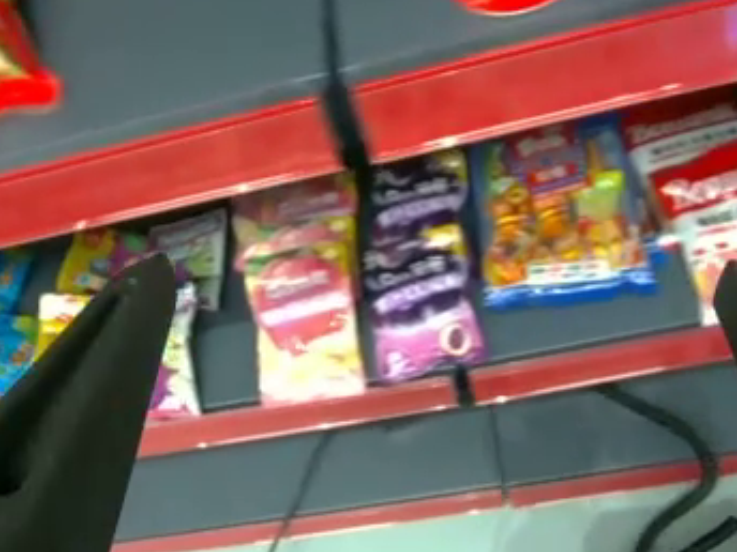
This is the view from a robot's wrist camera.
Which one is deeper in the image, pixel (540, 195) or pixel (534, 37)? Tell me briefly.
Pixel (540, 195) is further.
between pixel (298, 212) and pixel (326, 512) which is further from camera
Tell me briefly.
Pixel (326, 512), I'd say.
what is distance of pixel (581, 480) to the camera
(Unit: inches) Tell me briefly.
About 38.4 inches.
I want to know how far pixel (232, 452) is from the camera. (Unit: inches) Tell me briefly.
43.8 inches.
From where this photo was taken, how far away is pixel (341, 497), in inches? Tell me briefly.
Somewhere near 41.1 inches.
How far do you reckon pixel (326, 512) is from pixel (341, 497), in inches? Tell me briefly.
Around 1.2 inches.
